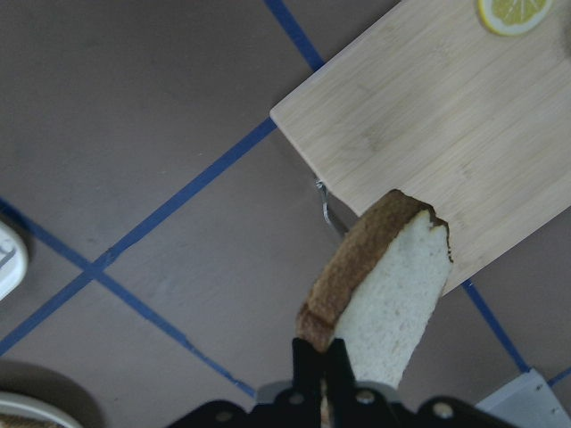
> Work out how far point (133, 234) is from the camera's viewpoint.
32.4 cm
> What is the true 3D distance from point (133, 234) to point (75, 85)?
11.5 cm
> Estimate depth: point (326, 218).
34.7 cm
